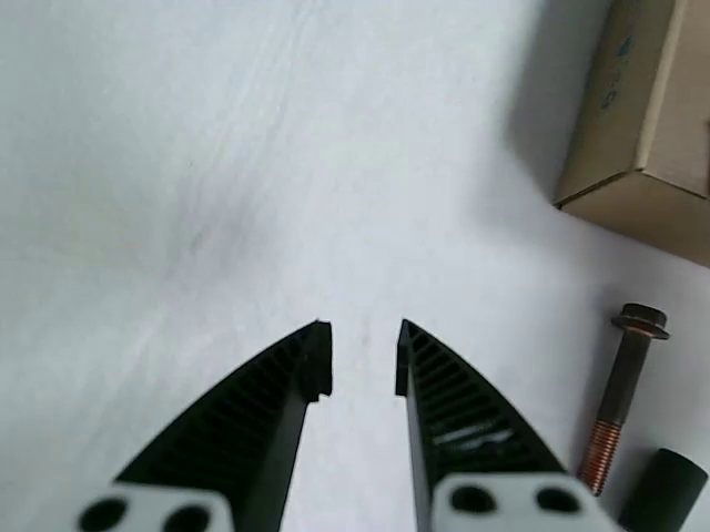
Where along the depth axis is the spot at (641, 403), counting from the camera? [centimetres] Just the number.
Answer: 20.6
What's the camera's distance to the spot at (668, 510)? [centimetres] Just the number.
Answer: 18.5
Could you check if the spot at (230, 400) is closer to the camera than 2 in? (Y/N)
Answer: N
